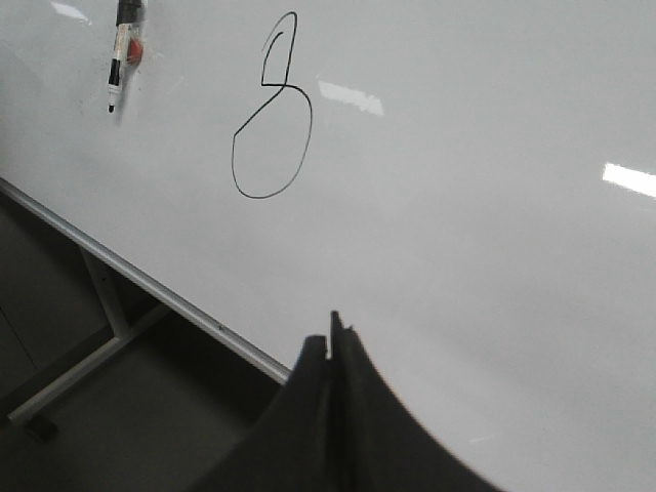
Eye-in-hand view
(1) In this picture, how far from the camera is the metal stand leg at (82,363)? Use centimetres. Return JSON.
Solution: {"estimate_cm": 126.9}
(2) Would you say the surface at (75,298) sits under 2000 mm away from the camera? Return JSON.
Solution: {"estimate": true}
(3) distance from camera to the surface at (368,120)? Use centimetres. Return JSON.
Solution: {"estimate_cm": 44.2}
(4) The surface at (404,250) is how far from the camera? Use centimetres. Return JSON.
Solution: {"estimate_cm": 43.0}
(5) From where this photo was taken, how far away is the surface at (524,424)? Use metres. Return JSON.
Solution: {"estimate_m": 0.386}
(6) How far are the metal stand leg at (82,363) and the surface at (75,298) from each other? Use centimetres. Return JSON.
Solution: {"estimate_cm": 19.6}
